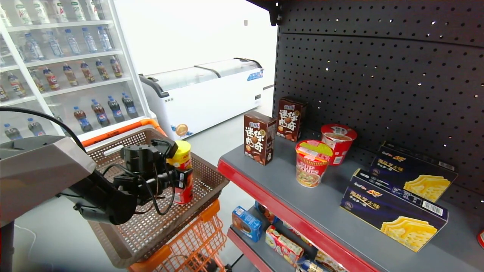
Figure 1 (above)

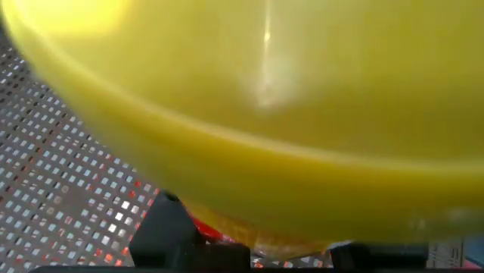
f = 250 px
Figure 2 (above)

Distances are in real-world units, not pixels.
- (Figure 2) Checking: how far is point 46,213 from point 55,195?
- About 18 mm
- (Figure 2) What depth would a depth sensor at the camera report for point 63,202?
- About 251 mm
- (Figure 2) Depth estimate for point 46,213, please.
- About 246 mm
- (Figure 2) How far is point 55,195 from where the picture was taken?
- About 250 mm
